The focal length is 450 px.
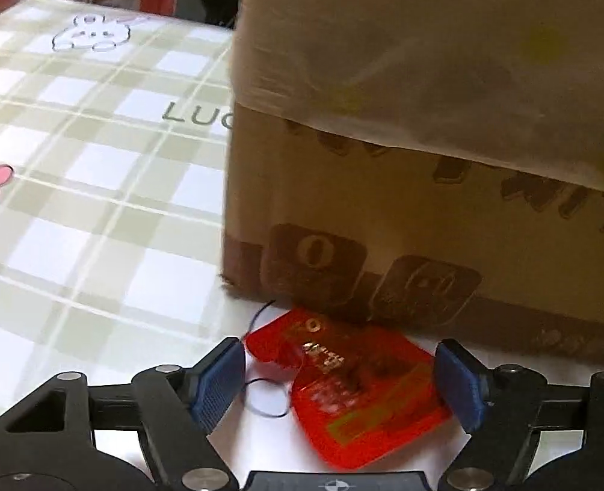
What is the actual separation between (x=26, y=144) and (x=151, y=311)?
0.149 m

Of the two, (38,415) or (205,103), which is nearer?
(38,415)

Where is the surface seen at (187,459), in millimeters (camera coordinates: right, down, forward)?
(-19, 35, 66)

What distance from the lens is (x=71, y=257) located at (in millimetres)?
189

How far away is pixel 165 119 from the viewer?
0.269m

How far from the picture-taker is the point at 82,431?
0.239 ft

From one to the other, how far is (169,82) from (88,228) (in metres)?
0.146

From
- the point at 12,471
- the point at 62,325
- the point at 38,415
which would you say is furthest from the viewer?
the point at 62,325

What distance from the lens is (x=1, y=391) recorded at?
0.457ft

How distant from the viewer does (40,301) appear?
0.170 meters

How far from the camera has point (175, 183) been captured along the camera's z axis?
232 mm

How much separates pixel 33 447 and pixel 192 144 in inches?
8.48

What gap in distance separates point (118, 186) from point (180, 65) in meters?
0.142

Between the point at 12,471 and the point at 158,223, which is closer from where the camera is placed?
the point at 12,471

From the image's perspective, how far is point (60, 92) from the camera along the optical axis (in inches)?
10.75

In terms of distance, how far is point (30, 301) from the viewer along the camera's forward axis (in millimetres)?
169

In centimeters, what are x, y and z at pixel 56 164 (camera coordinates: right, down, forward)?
(-14.1, -4.5, 22.7)

